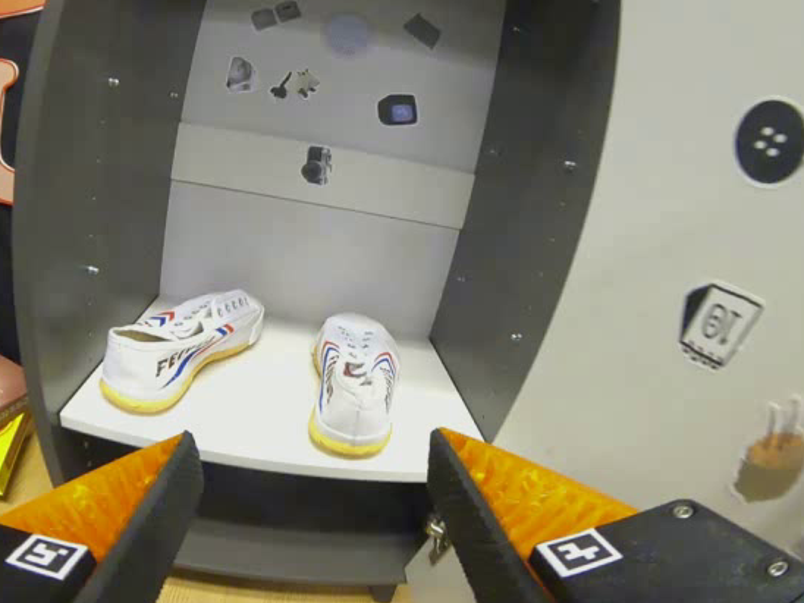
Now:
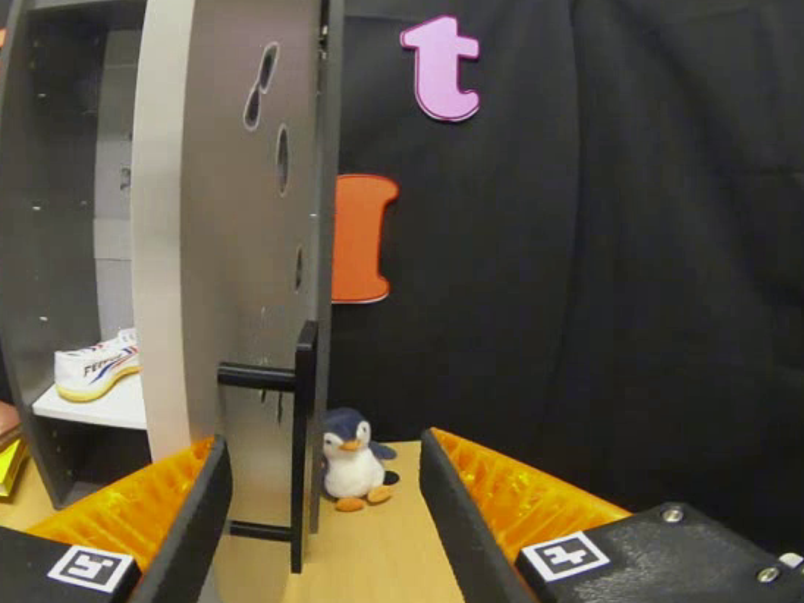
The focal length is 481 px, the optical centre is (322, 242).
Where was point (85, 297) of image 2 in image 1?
[148, 231]
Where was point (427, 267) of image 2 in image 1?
hidden
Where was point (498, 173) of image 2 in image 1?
hidden
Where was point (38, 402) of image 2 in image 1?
[69, 408]
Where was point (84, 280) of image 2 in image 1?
[150, 207]
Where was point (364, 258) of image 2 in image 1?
hidden
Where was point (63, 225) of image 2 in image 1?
[141, 122]
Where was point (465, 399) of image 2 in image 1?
hidden
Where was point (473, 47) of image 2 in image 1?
hidden
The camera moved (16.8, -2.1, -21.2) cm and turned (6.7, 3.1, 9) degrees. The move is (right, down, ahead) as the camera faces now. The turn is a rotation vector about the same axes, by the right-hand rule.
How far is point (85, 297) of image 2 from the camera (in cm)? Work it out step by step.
Same point in image 1: (148, 231)
Lens distortion: too large to triangulate
Depth ≈ 69.3 cm
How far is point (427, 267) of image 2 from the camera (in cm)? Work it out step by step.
Same point in image 1: hidden, so can't triangulate
Depth ≈ 101.2 cm
